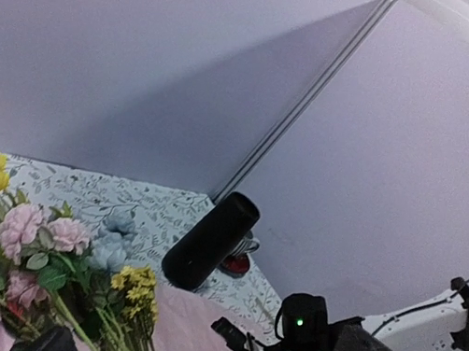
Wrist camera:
[request] Suppose someone mistakenly exchanged the positions of the flowers at x=39, y=256 and the vase. Would the flowers at x=39, y=256 end up on the left or right of the vase from this camera's view?
[reply] Right.
[request] If the vase were put where the flowers at x=39, y=256 is and the flowers at x=39, y=256 where the vase is, would the flowers at x=39, y=256 be moving toward the camera?
[reply] No.
[request] Which would a vertical shutter slit moving right-to-left across the frame expose last, the vase or the flowers at x=39, y=256?
[reply] The flowers.
